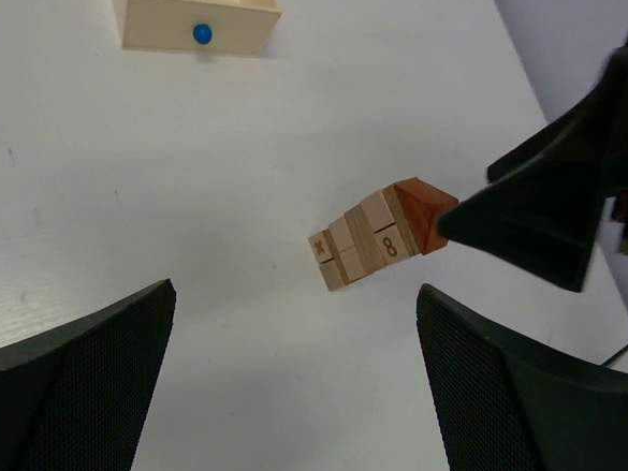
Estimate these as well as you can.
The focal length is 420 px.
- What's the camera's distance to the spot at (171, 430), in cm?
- around 34.6cm
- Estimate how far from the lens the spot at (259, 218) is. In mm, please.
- around 437mm
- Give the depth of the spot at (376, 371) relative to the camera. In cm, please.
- around 45.2cm
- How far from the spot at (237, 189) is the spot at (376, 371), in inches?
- around 9.6in
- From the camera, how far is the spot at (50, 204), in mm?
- around 350mm
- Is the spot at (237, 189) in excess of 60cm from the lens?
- no
